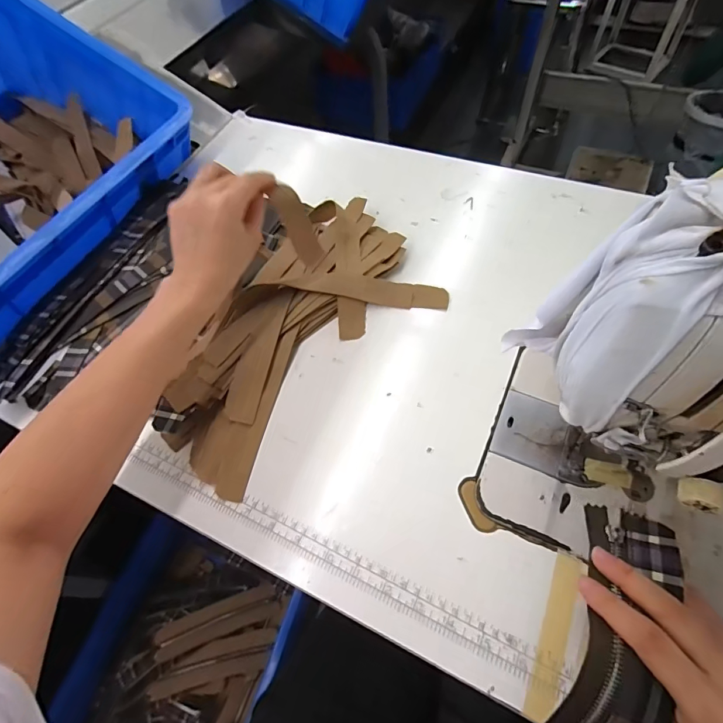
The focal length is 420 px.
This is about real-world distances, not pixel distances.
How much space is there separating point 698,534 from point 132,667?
103.1 cm

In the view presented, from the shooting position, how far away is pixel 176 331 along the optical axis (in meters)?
0.333

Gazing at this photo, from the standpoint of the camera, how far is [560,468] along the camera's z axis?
1.135 feet

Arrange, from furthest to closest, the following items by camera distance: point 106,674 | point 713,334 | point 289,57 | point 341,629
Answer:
point 289,57 > point 106,674 > point 341,629 > point 713,334

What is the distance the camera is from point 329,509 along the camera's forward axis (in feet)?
1.152

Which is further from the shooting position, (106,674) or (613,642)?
(106,674)

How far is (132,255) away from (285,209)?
0.694 ft

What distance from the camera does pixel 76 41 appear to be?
1.724ft

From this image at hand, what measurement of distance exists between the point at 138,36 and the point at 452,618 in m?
1.104

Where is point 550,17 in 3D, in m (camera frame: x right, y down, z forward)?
(0.590, -1.075, 1.316)

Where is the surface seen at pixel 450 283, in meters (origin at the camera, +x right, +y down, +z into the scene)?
(0.095, -0.084, 0.452)

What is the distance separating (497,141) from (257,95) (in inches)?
37.94

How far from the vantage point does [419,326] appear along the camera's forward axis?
433mm

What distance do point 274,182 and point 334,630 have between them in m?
0.481

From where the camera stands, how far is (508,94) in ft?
5.931

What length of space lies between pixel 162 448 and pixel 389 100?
136.6 cm

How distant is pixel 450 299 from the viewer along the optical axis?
44.3cm

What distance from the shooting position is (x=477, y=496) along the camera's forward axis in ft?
1.130

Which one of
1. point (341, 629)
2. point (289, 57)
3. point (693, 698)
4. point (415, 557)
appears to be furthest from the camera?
point (289, 57)

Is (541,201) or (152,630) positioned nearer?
(541,201)

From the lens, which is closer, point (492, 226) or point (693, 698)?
point (693, 698)

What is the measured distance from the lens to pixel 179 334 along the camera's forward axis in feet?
1.097

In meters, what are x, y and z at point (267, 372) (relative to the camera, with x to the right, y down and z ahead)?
(-0.092, 0.011, 0.409)
